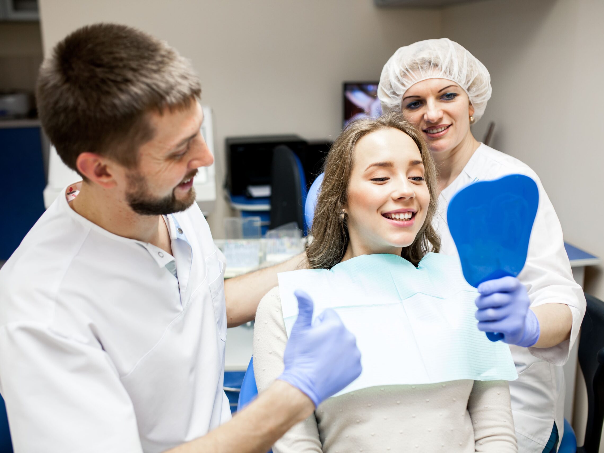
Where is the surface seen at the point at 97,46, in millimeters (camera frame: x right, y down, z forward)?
(-341, -301, 855)

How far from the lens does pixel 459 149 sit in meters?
1.60

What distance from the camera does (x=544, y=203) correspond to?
139cm

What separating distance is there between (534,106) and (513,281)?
1.88m

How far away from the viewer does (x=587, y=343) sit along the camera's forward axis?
1.53m

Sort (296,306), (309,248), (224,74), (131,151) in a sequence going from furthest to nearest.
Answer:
(224,74) > (309,248) > (296,306) > (131,151)

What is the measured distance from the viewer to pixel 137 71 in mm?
853

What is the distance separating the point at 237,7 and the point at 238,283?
265 centimetres

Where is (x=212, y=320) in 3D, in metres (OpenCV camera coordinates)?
(-0.20, 0.22, 1.17)

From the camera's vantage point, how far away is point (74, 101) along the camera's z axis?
84 centimetres

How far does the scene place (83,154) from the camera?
0.86 meters

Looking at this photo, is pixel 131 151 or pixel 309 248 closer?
pixel 131 151

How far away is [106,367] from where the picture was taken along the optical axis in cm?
89

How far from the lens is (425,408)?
1059 mm

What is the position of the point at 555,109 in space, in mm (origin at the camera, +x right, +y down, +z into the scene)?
(1163, -538, 2342)

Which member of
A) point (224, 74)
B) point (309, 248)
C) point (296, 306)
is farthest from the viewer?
point (224, 74)

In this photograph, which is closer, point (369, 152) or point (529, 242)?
point (529, 242)

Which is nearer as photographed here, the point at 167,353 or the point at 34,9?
the point at 167,353

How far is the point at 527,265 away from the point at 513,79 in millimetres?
1729

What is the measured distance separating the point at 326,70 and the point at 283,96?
371 mm

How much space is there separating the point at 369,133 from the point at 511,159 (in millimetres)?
526

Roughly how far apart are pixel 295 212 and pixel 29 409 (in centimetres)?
194

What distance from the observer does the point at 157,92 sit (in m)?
0.86
